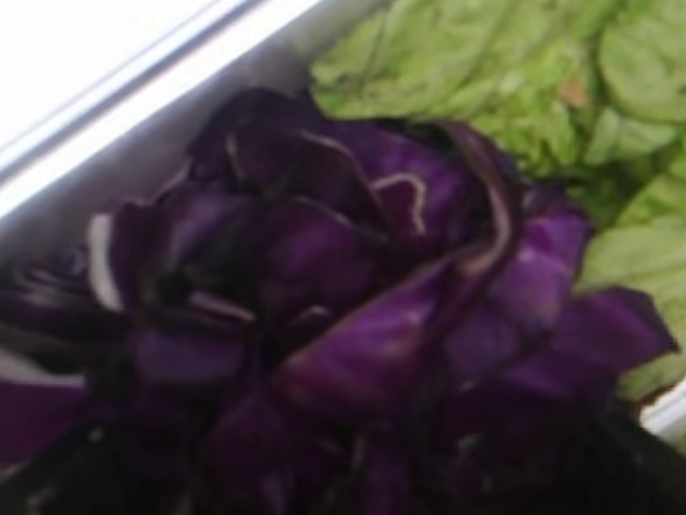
point [86, 170] range from camera: 111 millimetres
point [86, 170] to point [6, 425] dist: 41 millimetres
measured distance the dark purple cabbage @ [348, 302] to point [199, 212]: 24 millimetres
the dark purple cabbage @ [348, 302] depth estimate: 122 millimetres
